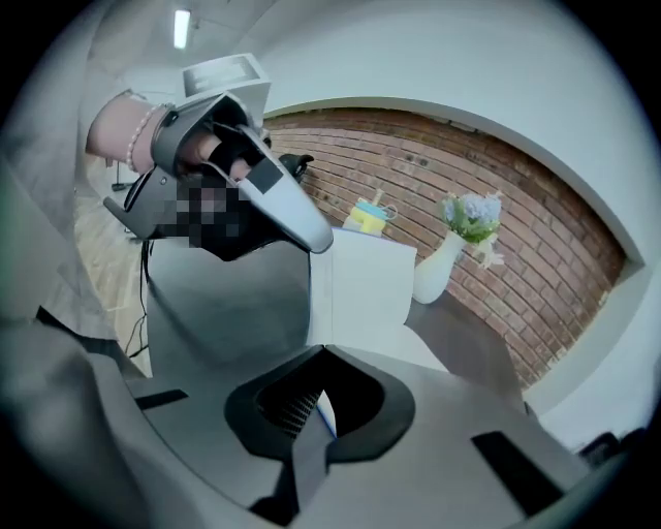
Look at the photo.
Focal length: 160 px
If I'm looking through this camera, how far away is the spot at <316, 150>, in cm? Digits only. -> 94.0
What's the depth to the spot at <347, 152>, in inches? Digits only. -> 31.4
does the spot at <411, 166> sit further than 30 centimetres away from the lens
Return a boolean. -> True
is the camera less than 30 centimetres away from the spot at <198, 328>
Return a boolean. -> True
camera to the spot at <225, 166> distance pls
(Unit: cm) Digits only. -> 9.7
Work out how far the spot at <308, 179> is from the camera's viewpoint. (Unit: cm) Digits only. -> 101.8
